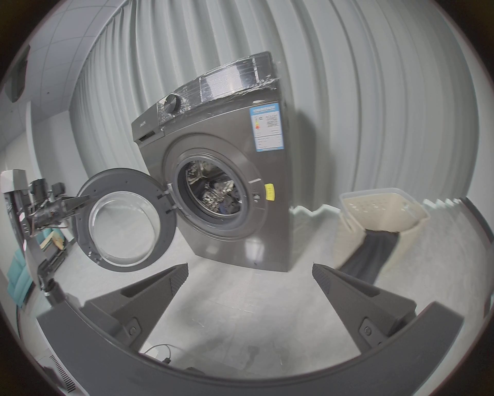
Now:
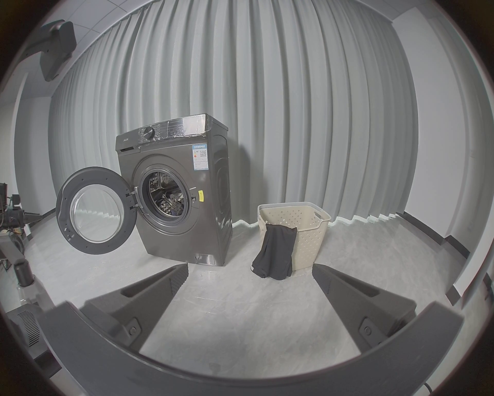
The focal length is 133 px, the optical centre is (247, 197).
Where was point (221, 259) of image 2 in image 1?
[286, 262]
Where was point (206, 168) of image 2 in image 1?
[279, 146]
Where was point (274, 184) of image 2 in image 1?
[345, 161]
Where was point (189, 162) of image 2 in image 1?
[247, 138]
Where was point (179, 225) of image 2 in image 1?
[237, 229]
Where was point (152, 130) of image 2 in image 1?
[176, 98]
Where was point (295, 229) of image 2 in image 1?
[398, 233]
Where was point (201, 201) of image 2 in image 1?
[269, 200]
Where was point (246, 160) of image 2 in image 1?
[308, 130]
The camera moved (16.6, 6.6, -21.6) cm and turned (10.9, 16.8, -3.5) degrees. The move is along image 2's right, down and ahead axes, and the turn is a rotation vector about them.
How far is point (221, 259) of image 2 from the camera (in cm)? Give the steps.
In image 1: (286, 262)
Lens distortion: too large to triangulate
Depth by eye ≈ 75.1 cm
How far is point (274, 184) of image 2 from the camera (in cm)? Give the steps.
In image 1: (345, 161)
Lens distortion: too large to triangulate
Depth by eye ≈ 113.5 cm
